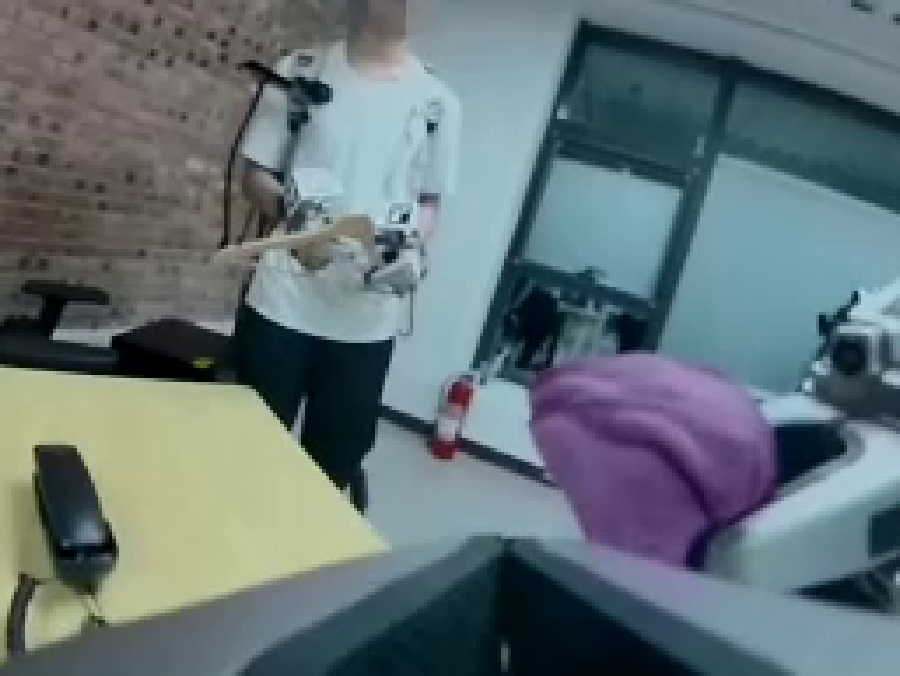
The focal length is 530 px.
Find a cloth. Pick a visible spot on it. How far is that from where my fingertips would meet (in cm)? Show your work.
Where the fingertips would meet: at (528, 528), depth ≈ 11.0 cm
Cloth: at (663, 450), depth ≈ 15.8 cm
Ahead = object depth - fingertip depth = 15.8 - 11.0 = 4.8 cm
Right of the fingertips ≈ 4.6 cm
Down from the fingertips ≈ -0.2 cm
Distance = √(ahead² + right² + down²) = √(4.8² + 4.6² + (-0.2)²) = 6.7 cm
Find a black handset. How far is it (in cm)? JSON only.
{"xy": [78, 530], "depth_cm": 33.4}
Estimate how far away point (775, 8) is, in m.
2.241
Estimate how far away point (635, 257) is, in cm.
281.4
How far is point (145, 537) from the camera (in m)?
0.428
